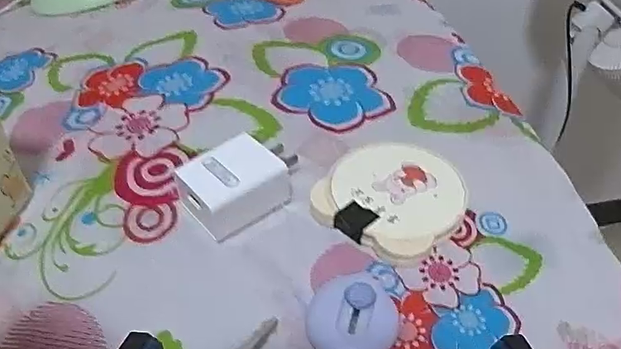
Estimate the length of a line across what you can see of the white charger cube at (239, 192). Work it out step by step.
Physical size: about 4.4 cm
Opposite edges: (215, 147), (256, 222)
Apparent size = sqrt((256 - 215)^2 + (222 - 147)^2) = 85 px
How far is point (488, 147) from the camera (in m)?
0.296
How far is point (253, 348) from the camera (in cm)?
20.1
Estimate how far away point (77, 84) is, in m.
0.356
